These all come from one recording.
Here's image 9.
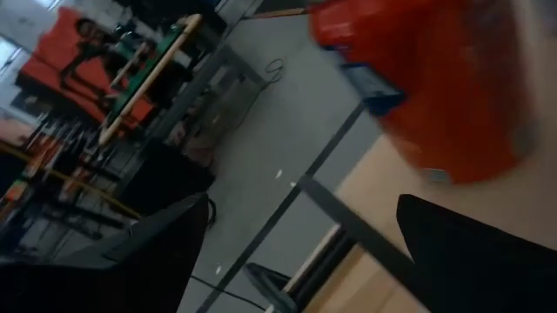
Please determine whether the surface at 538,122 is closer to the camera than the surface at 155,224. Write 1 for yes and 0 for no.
0
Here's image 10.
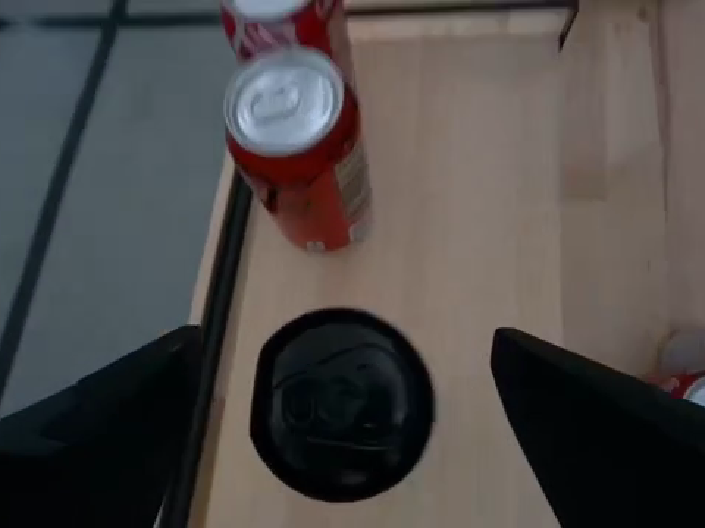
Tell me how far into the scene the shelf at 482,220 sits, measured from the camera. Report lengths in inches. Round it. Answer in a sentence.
The shelf at 482,220 lies at roughly 12 inches from the camera.
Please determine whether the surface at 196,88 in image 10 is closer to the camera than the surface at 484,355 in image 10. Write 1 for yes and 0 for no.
0
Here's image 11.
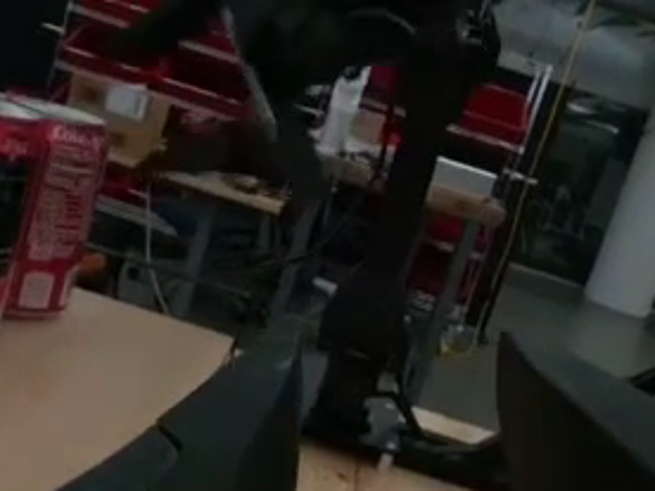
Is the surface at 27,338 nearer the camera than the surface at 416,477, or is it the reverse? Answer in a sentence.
Between the surface at 27,338 and the surface at 416,477, the lens is nearest to the surface at 27,338.
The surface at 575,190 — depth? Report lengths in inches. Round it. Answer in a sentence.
The surface at 575,190 lies at roughly 189 inches from the camera.
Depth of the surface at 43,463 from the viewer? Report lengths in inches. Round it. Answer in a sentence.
By my estimate, the surface at 43,463 is 13 inches from the camera.
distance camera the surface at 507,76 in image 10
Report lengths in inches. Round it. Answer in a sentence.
Along the camera's viewing axis, the surface at 507,76 in image 10 is 13 inches out.
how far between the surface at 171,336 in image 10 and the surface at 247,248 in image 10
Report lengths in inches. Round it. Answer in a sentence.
Measured in 3D, the distance from the surface at 171,336 in image 10 to the surface at 247,248 in image 10 is 9 inches.
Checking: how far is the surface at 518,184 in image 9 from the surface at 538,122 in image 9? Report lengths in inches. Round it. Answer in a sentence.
The direct distance between the surface at 518,184 in image 9 and the surface at 538,122 in image 9 works out to 3 inches.
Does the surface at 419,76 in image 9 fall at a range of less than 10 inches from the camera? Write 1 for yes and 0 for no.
1
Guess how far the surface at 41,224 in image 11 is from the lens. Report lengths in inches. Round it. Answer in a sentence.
The z-distance from the camera to the surface at 41,224 in image 11 is 17 inches.
